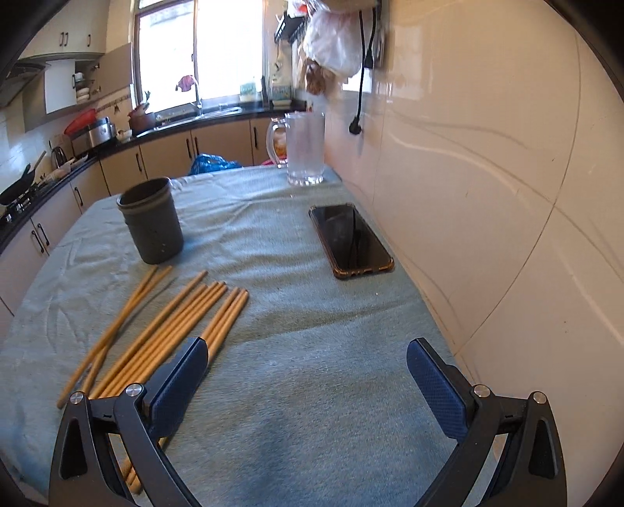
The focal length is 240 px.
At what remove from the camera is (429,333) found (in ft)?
0.716

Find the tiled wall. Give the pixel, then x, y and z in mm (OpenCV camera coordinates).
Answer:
(488, 176), at (252, -129, 245)

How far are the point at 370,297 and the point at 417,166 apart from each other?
312 mm

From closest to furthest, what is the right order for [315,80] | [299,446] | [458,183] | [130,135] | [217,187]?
[299,446], [458,183], [217,187], [315,80], [130,135]

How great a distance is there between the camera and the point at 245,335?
21.8cm

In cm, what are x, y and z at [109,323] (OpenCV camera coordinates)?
(-24.0, 6.7, 20.9)

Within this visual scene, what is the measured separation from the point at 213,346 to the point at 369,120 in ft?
2.084

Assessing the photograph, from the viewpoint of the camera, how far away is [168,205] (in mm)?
263

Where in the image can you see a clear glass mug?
(304,152)

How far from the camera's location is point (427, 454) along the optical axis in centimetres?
12.9

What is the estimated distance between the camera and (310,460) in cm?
13.5

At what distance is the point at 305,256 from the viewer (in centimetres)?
30.6

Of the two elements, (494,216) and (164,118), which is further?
(164,118)

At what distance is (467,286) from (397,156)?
1.036 feet

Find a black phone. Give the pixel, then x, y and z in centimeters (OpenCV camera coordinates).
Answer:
(351, 242), at (5.9, -3.5, 31.6)

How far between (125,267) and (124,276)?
0.021 meters

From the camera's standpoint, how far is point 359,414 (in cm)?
16.2

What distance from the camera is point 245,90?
1.461 metres

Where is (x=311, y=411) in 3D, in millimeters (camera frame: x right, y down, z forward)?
(3, 113, 165)

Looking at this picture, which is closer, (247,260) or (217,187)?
(247,260)
